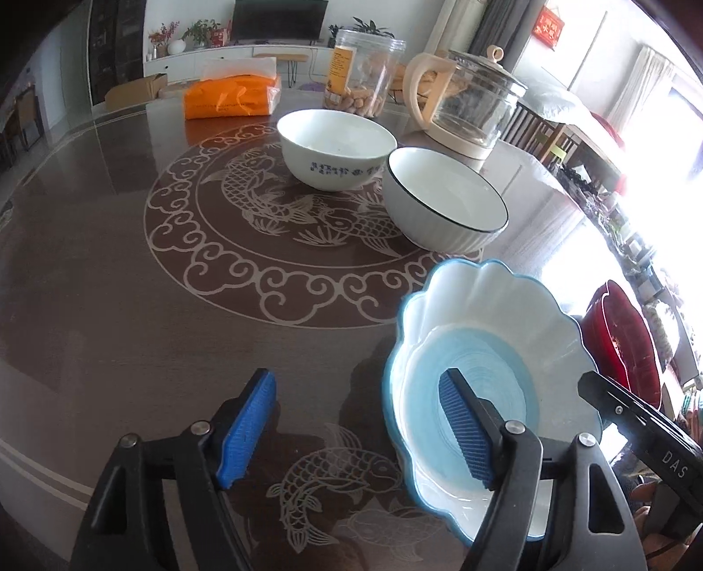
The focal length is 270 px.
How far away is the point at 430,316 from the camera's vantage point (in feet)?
0.516

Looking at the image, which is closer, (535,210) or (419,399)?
(419,399)

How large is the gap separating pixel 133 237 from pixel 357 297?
19.9cm

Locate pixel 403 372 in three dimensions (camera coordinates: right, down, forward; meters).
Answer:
(0.031, 0.051, 0.151)

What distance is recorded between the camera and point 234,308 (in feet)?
0.542

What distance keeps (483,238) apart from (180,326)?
217mm

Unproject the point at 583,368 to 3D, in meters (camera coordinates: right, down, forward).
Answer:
(0.174, 0.059, 0.142)

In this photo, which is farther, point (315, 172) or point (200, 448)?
point (315, 172)

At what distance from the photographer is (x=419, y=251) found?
0.764ft

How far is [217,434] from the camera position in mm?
68

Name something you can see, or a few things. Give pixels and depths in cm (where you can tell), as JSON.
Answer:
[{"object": "red lobed plate", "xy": [618, 333]}, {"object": "orange tissue pack", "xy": [233, 99], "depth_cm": 30.6}, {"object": "snack jar", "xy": [364, 77], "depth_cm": 34.1}, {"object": "glass kettle", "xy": [472, 112]}]

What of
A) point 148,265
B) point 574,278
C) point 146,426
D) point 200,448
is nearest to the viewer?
point 200,448

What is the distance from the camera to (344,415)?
0.468ft

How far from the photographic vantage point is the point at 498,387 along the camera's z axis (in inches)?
6.38

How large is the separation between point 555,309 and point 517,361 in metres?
0.050

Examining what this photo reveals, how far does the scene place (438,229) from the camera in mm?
179

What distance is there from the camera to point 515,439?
0.061m

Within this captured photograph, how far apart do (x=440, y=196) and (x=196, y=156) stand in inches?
10.73
